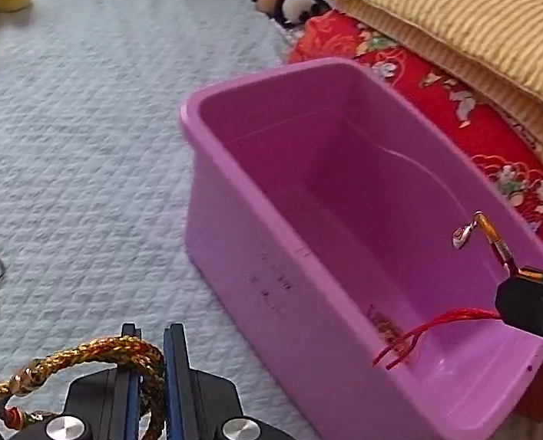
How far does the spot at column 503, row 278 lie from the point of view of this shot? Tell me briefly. The spot at column 503, row 278 has a depth from the camera of 0.454 m.
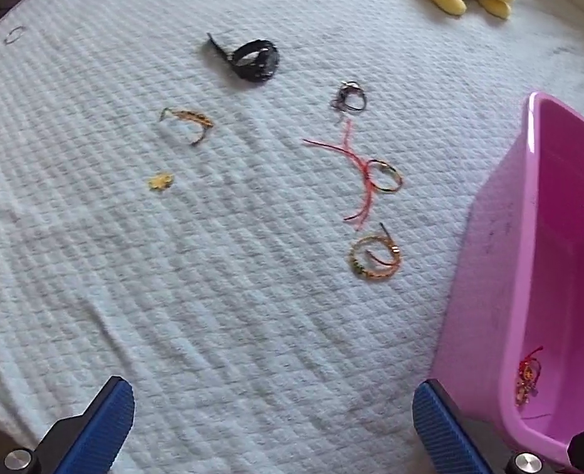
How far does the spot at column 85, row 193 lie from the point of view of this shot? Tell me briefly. The spot at column 85, row 193 has a depth from the camera of 0.436 m.
